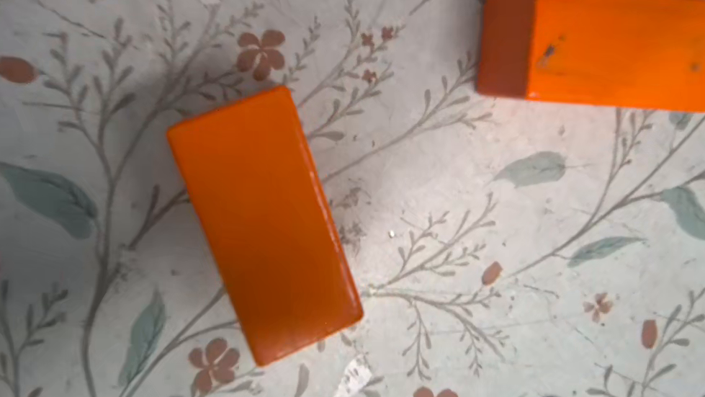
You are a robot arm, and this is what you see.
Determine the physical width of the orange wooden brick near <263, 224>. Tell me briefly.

Approximately 2.8 centimeters.

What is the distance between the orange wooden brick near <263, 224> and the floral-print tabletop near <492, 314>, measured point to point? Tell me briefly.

Just about 9.1 centimeters.

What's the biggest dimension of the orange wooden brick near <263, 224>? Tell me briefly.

I'd put the orange wooden brick near <263, 224> at 5.8 centimeters.

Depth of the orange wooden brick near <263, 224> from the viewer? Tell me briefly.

Approximately 11.2 centimeters.

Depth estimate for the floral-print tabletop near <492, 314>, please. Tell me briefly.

The floral-print tabletop near <492, 314> sits about 16.2 centimeters away.

